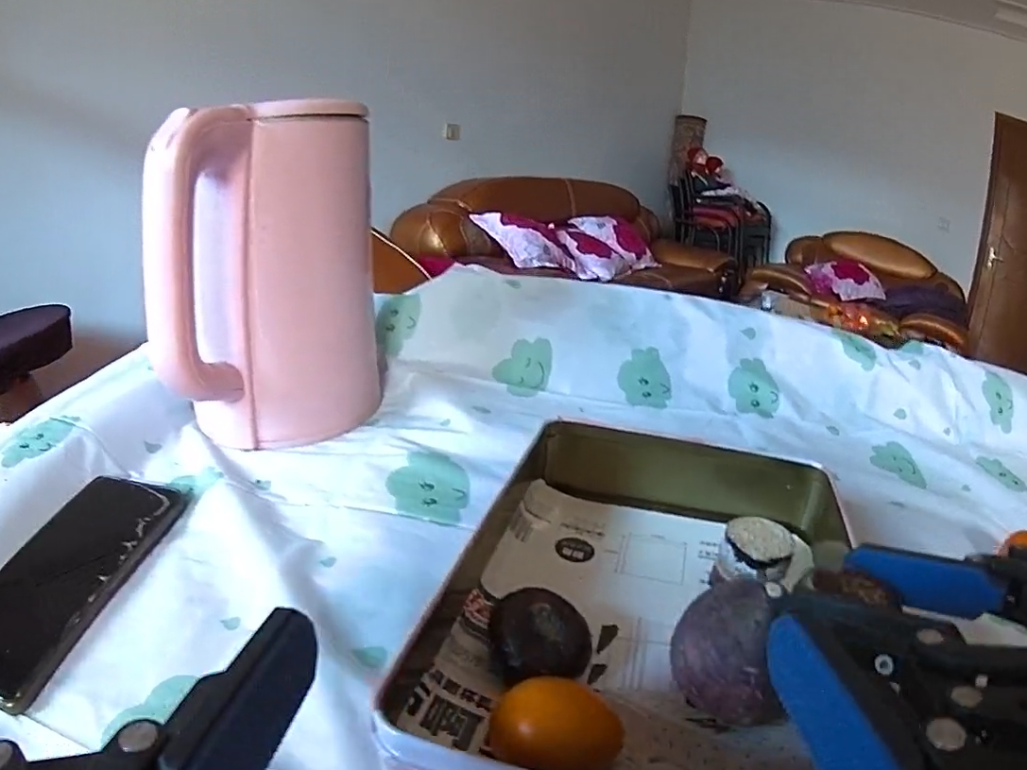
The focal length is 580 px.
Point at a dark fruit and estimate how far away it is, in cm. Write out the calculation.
Location: (539, 634)
Edges: (487, 639), (589, 629)
Span in the image = sqrt((589 - 487)^2 + (639 - 629)^2) = 102 px
Actual span ≈ 3.6 cm
Distance from the camera = focal length * actual span / span in the image = 580 * 3.6 / 102 = 20.5 cm
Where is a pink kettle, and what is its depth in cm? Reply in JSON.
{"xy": [265, 270], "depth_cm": 29.6}
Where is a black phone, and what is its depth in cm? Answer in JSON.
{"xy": [61, 587], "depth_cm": 19.2}
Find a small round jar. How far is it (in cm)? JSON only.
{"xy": [756, 549], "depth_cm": 23.2}
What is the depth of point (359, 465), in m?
0.316
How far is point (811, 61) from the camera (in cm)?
341.9
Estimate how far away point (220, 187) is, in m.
0.263
